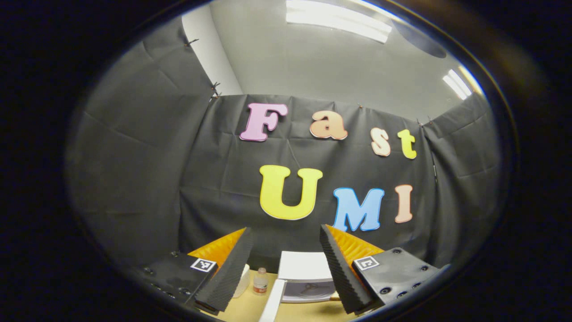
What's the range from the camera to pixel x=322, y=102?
1.016 metres.

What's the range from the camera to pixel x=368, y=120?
0.945 metres.

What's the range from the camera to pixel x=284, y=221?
0.717 metres.

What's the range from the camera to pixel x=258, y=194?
0.761 metres.

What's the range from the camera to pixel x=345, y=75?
1.702 metres.

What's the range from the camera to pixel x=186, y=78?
0.588 metres.

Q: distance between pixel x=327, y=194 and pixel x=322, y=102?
0.788 metres.

